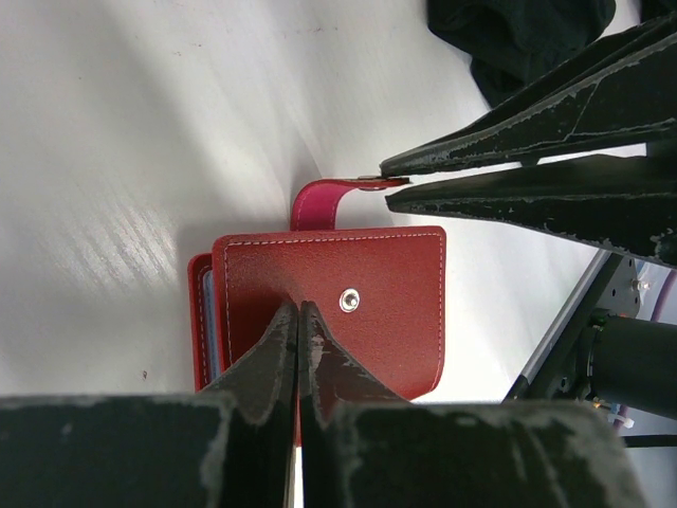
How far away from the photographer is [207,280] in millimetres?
146

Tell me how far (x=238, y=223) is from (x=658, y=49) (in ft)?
0.390

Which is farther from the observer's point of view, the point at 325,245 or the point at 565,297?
the point at 565,297

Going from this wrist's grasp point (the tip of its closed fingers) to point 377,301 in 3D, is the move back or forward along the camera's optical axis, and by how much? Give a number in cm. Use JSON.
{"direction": "forward", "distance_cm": 2.6}

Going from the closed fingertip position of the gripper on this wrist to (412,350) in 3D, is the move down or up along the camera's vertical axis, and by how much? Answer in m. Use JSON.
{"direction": "down", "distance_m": 0.020}

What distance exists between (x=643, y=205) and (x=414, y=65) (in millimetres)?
142

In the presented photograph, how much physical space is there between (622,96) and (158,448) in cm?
10.2

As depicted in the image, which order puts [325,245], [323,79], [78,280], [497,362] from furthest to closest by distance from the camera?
[497,362]
[323,79]
[325,245]
[78,280]

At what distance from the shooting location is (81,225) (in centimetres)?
12.3

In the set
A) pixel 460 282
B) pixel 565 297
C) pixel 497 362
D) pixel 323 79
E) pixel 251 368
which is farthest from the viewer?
pixel 565 297

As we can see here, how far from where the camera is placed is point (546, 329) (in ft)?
1.058

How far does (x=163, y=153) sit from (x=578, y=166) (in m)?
0.122

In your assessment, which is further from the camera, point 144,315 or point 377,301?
point 377,301

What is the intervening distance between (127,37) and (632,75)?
0.126 meters

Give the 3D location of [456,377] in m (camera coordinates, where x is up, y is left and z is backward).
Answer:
(-0.067, -0.063, -0.252)

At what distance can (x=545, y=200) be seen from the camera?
11.3 cm

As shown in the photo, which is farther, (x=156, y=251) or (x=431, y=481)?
(x=156, y=251)

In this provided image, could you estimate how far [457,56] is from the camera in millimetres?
234

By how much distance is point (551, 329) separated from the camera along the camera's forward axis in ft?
1.076

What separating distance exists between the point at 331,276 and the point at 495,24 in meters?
0.156

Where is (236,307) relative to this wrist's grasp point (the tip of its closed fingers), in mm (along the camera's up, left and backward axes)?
(2, 19, 8)

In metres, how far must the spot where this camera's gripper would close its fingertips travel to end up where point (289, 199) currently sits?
0.045

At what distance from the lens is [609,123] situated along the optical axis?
0.096 meters

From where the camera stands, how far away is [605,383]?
1.075 feet

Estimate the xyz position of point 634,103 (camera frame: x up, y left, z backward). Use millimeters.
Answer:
(29, -57, -92)

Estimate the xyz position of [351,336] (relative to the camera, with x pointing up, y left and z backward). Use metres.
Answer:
(-0.030, -0.004, -0.169)

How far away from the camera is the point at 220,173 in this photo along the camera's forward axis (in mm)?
151
